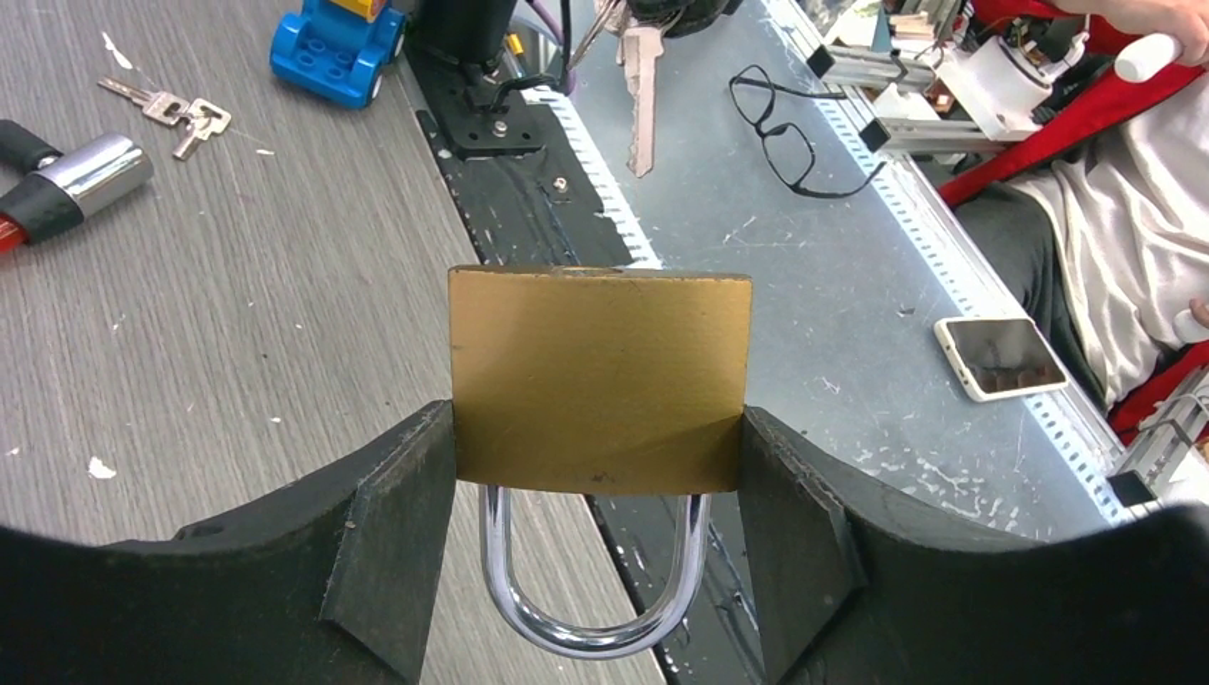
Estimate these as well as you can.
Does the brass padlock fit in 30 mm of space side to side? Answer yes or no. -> no
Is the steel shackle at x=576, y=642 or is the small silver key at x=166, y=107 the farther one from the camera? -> the small silver key
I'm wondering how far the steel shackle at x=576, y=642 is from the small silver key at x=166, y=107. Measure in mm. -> 341 mm
